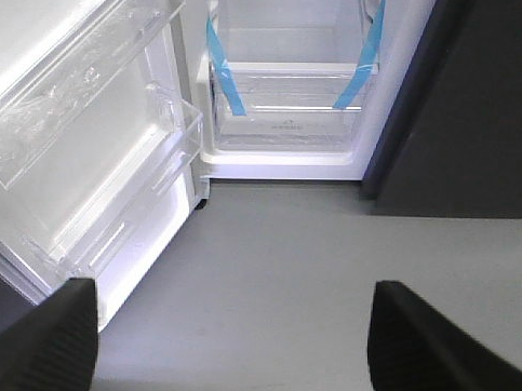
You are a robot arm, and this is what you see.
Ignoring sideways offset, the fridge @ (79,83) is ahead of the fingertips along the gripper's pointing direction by 14.8 inches.
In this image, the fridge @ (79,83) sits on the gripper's left.
